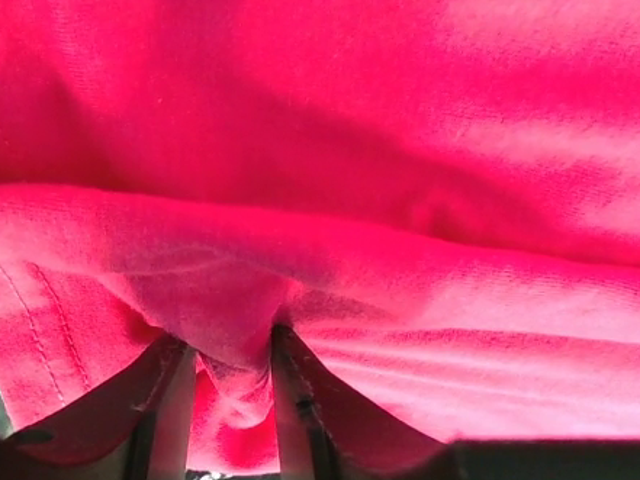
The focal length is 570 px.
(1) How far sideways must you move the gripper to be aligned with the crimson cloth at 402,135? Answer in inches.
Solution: Right 1.2 inches
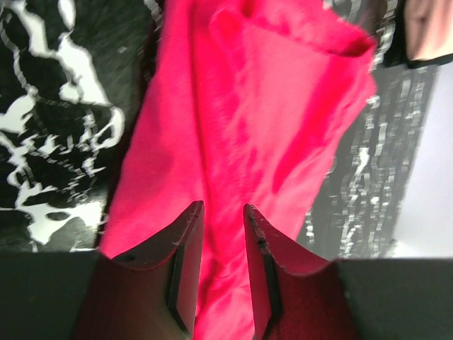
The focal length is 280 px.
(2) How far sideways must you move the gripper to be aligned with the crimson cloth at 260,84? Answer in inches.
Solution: Right 0.9 inches
